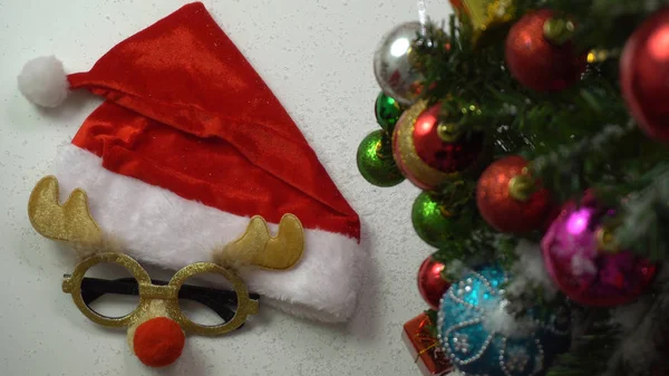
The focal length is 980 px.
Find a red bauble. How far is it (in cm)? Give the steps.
Position in the image: (432, 148)
Edges: (395, 129), (472, 166)
Size in the image = √((472 − 395)² + (166 − 129)²) = 85 px
Physical size ≈ 5.1 cm
Depth = focal length × physical size ÷ size in the image = 980 × 5.1 ÷ 85 = 58.8 cm
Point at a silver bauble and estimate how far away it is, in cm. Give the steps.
Position in the image: (398, 64)
Edges: (398, 26), (400, 103)
Size in the image = √((400 − 398)² + (103 − 26)²) = 77 px
Physical size ≈ 4.7 cm
Depth = focal length × physical size ÷ size in the image = 980 × 4.7 ÷ 77 = 59.8 cm
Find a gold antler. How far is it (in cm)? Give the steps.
Position in the image: (265, 246)
Edges: (214, 257), (303, 237)
Size in the image = √((303 − 214)² + (257 − 237)²) = 91 px
Physical size ≈ 7.6 cm
Depth = focal length × physical size ÷ size in the image = 980 × 7.6 ÷ 91 = 81.8 cm
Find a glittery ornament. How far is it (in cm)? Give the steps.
Position in the image: (592, 259)
Edges: (553, 222), (633, 299)
Size in the image = √((633 − 553)² + (299 − 222)²) = 111 px
Physical size ≈ 5.7 cm
Depth = focal length × physical size ÷ size in the image = 980 × 5.7 ÷ 111 = 50.3 cm
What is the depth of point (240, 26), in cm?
93.0
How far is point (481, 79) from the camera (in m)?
0.575
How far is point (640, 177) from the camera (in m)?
0.479
